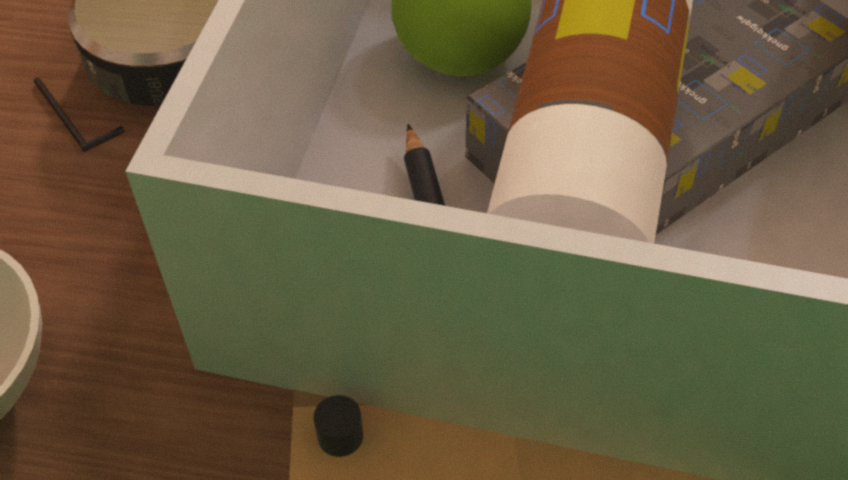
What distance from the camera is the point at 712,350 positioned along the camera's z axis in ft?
1.117

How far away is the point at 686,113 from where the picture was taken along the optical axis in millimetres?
459

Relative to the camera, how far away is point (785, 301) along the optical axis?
31.3 cm

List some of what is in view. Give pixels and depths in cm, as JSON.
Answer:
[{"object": "hex key", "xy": [70, 125], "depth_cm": 51.6}]

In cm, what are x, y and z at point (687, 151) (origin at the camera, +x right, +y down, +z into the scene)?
(10.8, -3.6, 44.6)

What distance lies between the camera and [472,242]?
0.327 m

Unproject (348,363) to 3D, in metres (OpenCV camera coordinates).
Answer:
(-0.028, 0.046, 0.403)

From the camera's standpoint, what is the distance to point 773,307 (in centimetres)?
31.6

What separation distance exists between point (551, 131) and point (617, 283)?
75 millimetres

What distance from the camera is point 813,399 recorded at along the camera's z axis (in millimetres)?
348

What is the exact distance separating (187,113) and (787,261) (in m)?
0.258

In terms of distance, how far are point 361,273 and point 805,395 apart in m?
0.147

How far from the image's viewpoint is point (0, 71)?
544 mm

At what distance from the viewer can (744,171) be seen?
489mm

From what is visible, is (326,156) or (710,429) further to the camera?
(326,156)

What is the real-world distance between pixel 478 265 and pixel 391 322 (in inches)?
2.02

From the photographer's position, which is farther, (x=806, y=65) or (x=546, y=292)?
(x=806, y=65)

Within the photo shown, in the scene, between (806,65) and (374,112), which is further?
(374,112)
